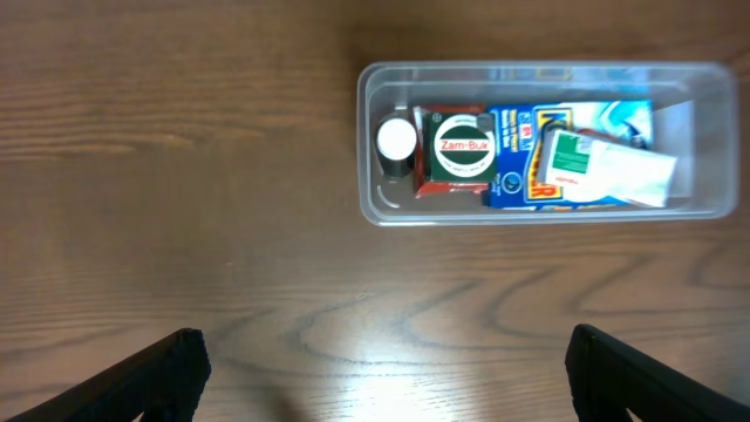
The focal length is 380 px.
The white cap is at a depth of 287 millimeters.
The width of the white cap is 30 millimeters.
